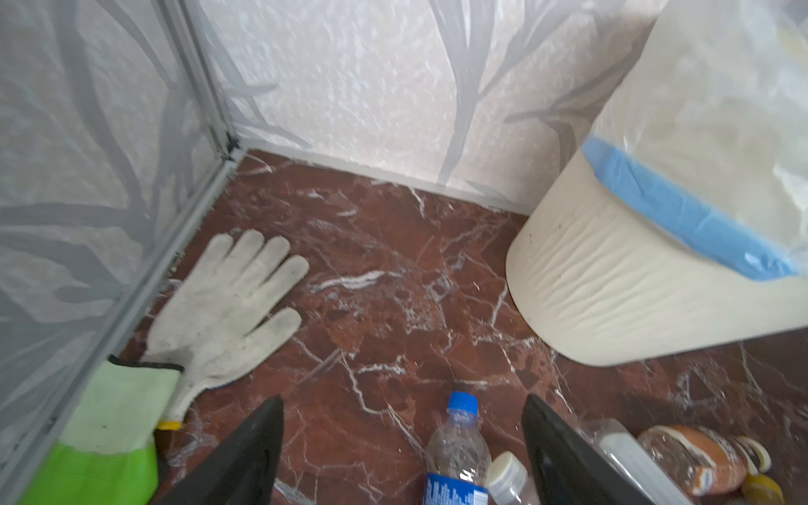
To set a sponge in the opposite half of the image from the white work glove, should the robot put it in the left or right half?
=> right
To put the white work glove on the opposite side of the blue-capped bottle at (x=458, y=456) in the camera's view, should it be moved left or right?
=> right
